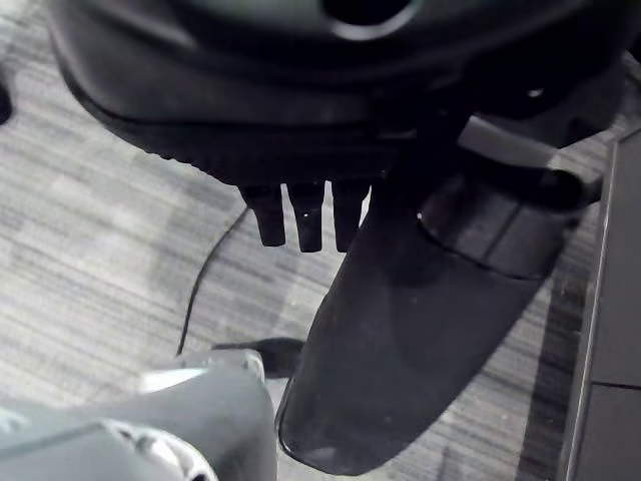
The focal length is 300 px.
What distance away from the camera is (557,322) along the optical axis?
27.39 inches

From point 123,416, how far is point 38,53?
0.952 metres

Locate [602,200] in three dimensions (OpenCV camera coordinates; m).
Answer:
(0.396, -0.078, 0.464)

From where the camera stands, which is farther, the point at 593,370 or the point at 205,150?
the point at 593,370

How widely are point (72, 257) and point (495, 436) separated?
92.1cm

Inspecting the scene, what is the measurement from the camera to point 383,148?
0.061 metres

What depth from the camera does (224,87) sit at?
0.048 m

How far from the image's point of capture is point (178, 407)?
168 mm

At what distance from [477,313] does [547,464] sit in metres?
0.823

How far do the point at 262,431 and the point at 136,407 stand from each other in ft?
0.267

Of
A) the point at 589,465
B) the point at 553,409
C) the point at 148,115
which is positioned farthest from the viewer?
the point at 553,409

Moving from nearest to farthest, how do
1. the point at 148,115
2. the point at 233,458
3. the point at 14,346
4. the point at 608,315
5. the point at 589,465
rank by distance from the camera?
the point at 148,115, the point at 233,458, the point at 589,465, the point at 608,315, the point at 14,346

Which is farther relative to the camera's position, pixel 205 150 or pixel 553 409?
pixel 553 409

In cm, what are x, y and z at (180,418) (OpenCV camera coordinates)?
(-8.0, 8.4, 15.6)

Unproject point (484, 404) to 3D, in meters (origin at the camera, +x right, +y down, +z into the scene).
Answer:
(0.306, 0.317, 0.646)

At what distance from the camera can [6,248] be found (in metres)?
0.586

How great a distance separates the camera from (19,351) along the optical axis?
553 mm

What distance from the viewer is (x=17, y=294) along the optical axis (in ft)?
1.877

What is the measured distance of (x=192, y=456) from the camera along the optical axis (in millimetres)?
134

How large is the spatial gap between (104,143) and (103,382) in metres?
0.486

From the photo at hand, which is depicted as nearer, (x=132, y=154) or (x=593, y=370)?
(x=593, y=370)

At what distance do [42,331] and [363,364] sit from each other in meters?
0.753

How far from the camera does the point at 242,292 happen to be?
63.3 cm
